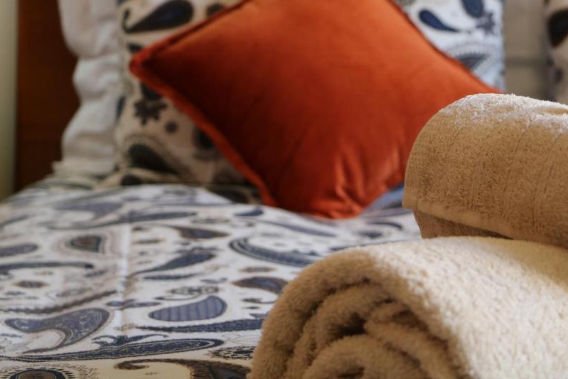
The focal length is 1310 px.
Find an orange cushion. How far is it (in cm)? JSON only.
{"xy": [311, 84], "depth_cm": 206.8}
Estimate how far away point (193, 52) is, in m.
2.096
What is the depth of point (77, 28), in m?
2.427
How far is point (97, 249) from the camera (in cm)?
176.7
